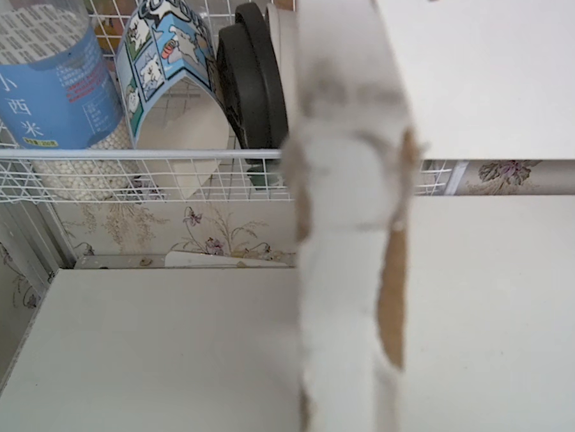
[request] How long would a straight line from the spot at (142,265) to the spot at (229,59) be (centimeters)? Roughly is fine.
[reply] 36 cm.
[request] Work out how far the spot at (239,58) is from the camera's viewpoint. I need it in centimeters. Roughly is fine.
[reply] 24 cm.
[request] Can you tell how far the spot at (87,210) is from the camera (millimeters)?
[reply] 528 mm.
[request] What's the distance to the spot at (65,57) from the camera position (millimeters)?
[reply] 225 mm.
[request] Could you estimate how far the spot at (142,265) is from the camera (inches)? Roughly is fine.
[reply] 21 in.
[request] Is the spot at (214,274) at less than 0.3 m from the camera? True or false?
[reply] False.
